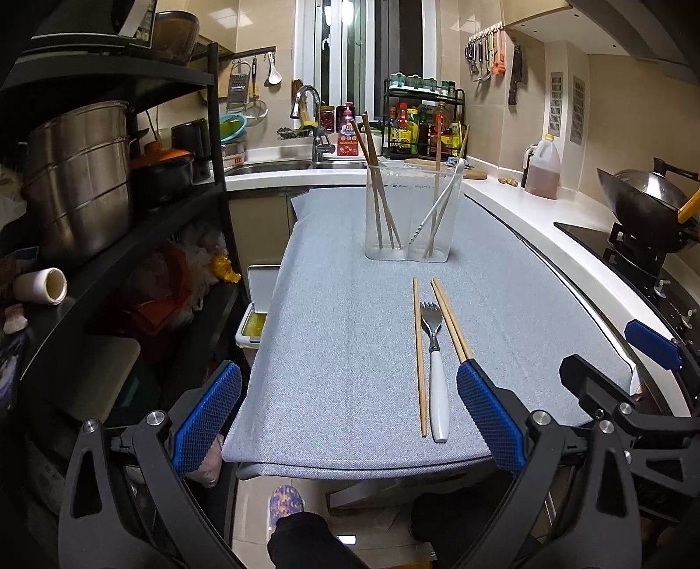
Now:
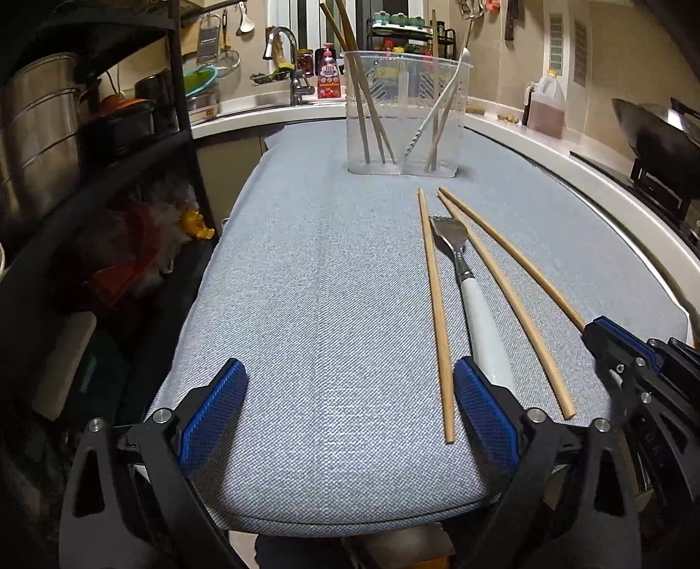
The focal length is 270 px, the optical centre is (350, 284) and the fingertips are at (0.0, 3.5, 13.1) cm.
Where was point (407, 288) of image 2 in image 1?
[399, 355]
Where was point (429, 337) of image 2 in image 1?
[410, 382]
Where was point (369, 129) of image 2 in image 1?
[382, 224]
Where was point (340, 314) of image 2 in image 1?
[361, 369]
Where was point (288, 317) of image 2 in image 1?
[331, 369]
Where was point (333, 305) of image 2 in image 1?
[357, 364]
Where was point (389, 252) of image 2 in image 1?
[391, 331]
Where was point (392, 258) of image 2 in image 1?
[392, 335]
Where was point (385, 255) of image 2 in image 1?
[388, 333]
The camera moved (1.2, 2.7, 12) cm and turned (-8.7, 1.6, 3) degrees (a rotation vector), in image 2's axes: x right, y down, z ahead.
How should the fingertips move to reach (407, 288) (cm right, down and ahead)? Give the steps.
Same point in image 1: (399, 355)
Lens distortion: too large to triangulate
Depth by eye ~ 15.9 cm
Right of the camera = (x - centre x) * depth / focal length = (407 - 350) * 15.9 / 270 = 3.4 cm
Down from the camera = (y - centre y) * depth / focal length = (288 - 284) * 15.9 / 270 = 0.2 cm
From the fingertips = (right, down, depth) - fingertips = (3.4, 0.2, 15.9) - (0.0, 3.5, 13.1) = (3.4, -3.3, 2.8) cm
If I closed now, would that point be between the fingertips? no
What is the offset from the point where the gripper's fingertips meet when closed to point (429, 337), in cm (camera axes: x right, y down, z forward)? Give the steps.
Same point in image 1: (410, 382)
Lens distortion: too large to triangulate
Depth by eye ~ 13.2 cm
Right of the camera ~ 4.0 cm
Down from the camera ~ 2.7 cm
From the fingertips = (right, down, depth) - fingertips = (4.0, 2.7, 13.2) - (0.0, 3.5, 13.1) = (4.0, -0.8, 0.1) cm
If I closed now, would that point be between the fingertips? maybe
